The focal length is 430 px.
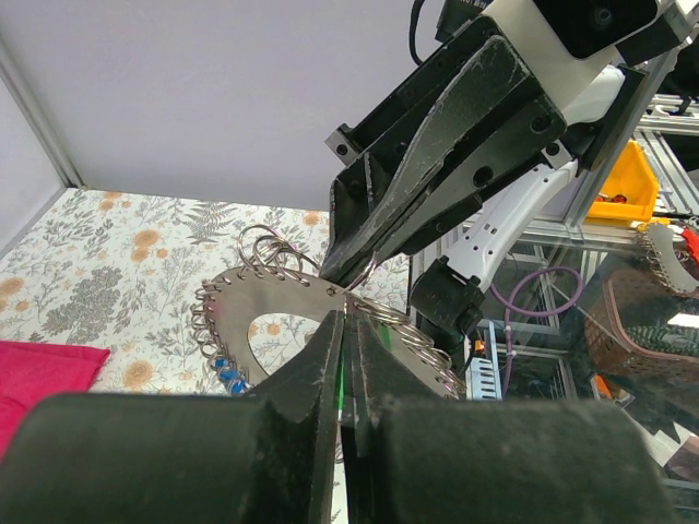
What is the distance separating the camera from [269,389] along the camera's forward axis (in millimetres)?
80

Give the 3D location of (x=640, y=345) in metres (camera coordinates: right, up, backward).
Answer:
(0.572, -0.154, -0.833)

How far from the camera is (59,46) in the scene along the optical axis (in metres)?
0.702

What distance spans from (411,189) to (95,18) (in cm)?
75.0

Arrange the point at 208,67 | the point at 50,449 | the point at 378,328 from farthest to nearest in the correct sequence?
the point at 208,67, the point at 378,328, the point at 50,449

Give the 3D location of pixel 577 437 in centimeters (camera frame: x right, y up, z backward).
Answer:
(1.7, -1.3, -3.2)

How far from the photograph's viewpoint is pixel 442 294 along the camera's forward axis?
520 millimetres

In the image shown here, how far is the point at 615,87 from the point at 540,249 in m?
0.405

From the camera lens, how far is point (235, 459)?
3.1cm

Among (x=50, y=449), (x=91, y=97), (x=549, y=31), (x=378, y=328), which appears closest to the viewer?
(x=50, y=449)

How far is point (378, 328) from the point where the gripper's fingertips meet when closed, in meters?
0.015

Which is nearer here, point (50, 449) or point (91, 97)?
point (50, 449)

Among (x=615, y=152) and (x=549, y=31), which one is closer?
(x=549, y=31)

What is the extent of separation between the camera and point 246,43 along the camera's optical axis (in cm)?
66.7

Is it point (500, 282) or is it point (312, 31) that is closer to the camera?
point (312, 31)

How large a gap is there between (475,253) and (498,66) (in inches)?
14.44

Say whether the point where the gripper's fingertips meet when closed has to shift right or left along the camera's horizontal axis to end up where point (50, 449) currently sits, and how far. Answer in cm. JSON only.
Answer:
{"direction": "left", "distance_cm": 1.8}

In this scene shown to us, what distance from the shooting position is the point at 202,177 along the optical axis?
87.1cm

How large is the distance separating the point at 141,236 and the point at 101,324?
0.639 ft

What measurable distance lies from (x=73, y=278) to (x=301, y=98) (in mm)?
489

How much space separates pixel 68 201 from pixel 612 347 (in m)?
1.144

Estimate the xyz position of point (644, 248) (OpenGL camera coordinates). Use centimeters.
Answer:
(53.6, 3.6, -76.8)

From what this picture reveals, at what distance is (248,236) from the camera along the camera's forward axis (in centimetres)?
77.6

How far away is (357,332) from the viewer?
0.120 meters

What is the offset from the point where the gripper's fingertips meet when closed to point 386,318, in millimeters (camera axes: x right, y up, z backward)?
(16, 0, -7)

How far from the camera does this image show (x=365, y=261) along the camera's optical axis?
6.44 inches

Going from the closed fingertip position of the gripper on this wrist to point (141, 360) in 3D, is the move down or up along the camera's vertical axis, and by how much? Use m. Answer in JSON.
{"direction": "down", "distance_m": 0.114}
